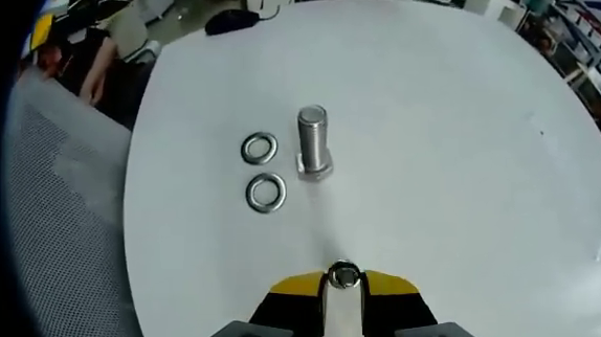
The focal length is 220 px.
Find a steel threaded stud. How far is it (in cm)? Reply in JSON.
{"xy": [313, 141], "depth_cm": 14.8}
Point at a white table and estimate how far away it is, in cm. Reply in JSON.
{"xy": [457, 113], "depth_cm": 24.1}
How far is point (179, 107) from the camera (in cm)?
22.7
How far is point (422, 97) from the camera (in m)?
0.247
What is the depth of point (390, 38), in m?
0.317
